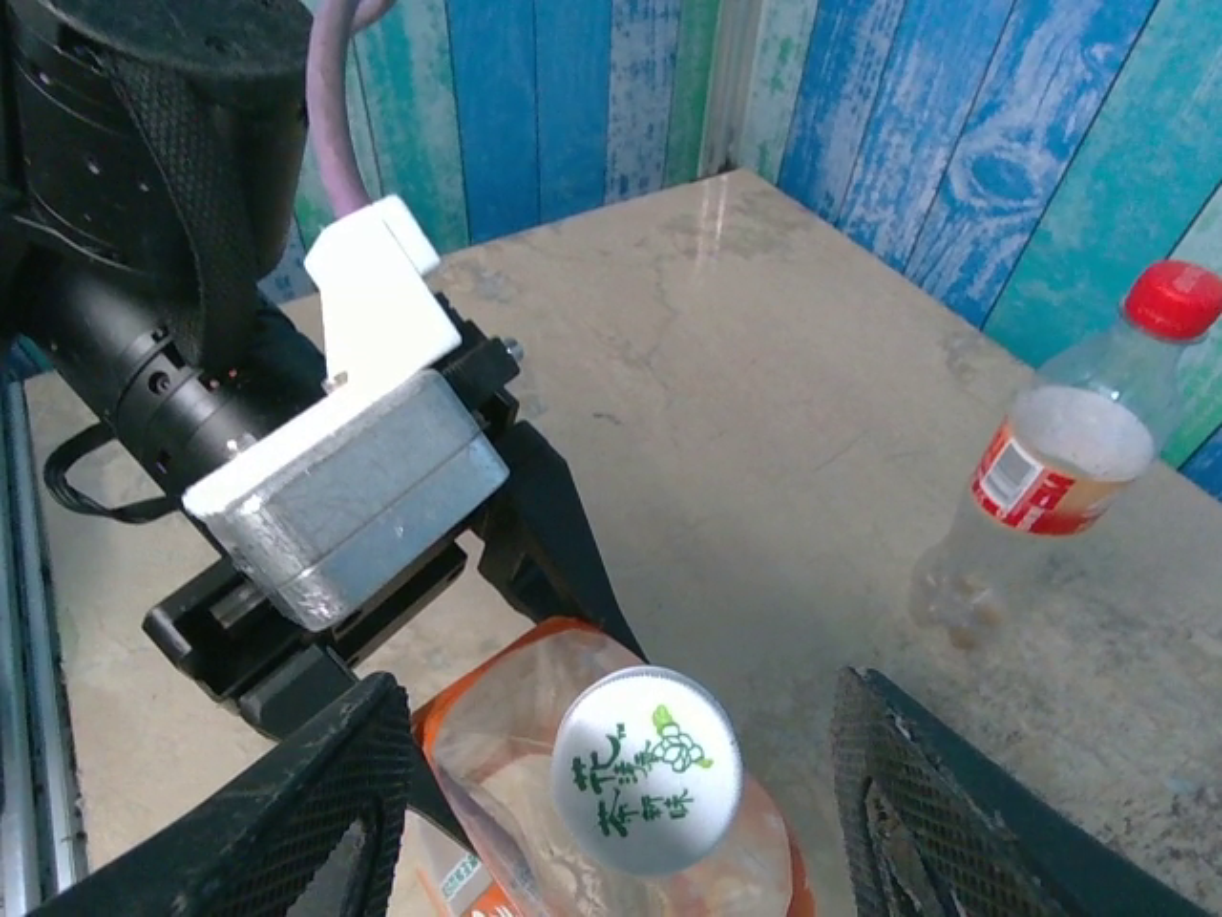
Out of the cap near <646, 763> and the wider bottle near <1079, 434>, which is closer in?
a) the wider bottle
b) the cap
b
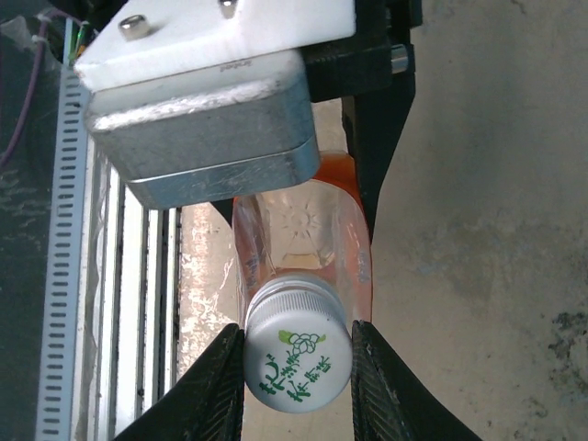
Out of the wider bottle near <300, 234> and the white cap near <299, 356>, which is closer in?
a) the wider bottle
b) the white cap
b
